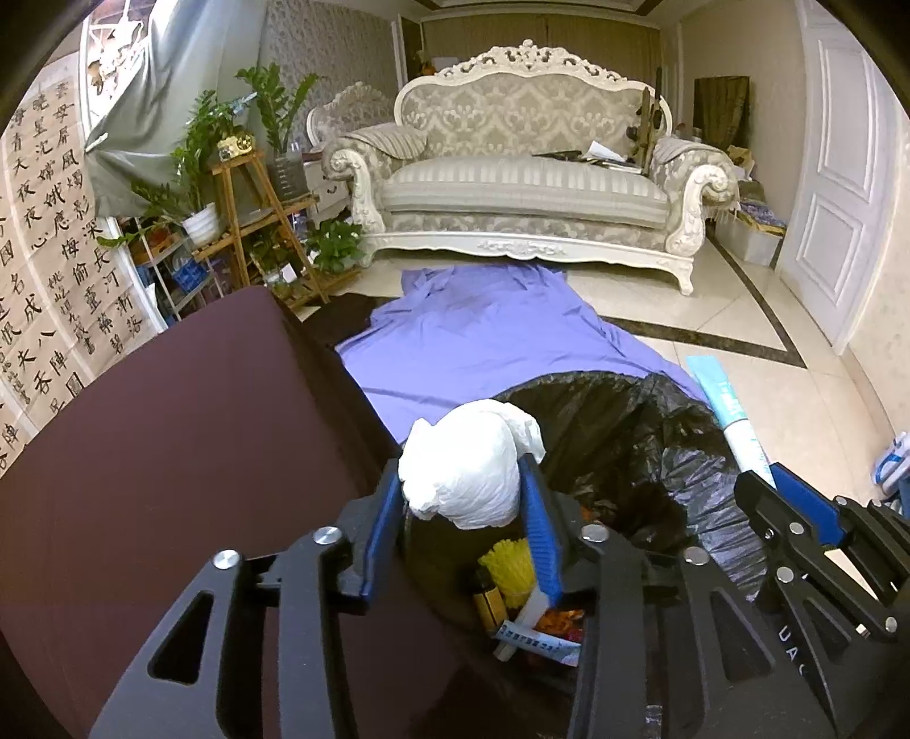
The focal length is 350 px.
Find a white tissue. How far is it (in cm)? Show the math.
Pixel: (456, 465)
Opposite edges: (449, 518), (492, 401)
Size in the image = √((492 - 449)² + (518 - 401)²) = 125 px
Actual size ≈ 4.0 cm
Distance from the camera = focal length × actual size / size in the image = 350 × 4.0 / 125 = 11.2 cm
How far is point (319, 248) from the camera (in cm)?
134.5
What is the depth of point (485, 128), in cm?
155.3
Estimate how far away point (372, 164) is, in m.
1.308
